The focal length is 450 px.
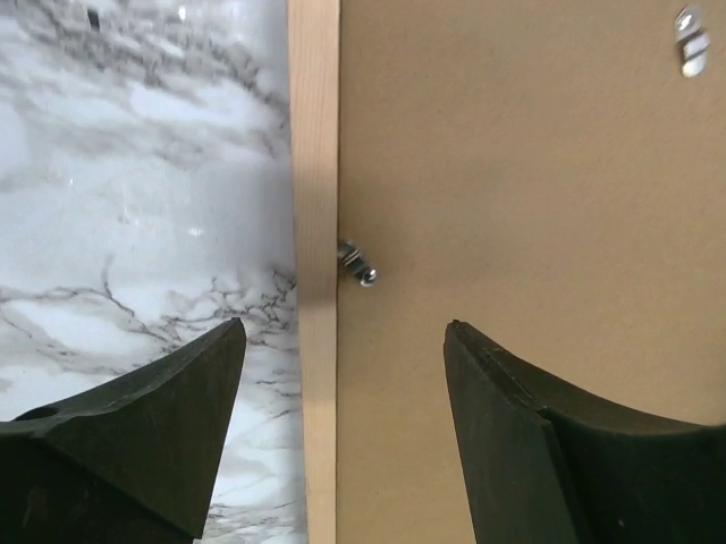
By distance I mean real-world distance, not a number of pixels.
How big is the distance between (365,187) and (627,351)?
6.20 inches

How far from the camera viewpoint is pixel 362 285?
18.1cm

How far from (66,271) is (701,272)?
10.80 inches

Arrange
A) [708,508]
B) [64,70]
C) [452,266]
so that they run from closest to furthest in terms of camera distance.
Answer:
[708,508], [64,70], [452,266]

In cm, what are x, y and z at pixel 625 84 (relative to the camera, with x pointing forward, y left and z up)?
(16.4, -9.7, 7.2)

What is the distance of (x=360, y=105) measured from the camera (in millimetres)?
156

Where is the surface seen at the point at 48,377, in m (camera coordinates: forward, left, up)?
(0.189, 0.137, -0.043)

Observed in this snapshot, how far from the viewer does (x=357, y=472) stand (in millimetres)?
234

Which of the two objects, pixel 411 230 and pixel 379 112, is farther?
pixel 411 230

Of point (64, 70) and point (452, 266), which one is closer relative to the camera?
point (64, 70)

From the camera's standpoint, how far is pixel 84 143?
0.150m

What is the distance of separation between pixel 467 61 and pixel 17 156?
0.158 meters

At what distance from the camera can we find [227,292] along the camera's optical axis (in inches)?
7.19

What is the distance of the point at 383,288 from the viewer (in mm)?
185

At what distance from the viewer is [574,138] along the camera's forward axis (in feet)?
0.560

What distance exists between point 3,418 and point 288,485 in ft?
0.446

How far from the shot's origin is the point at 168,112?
5.89 inches
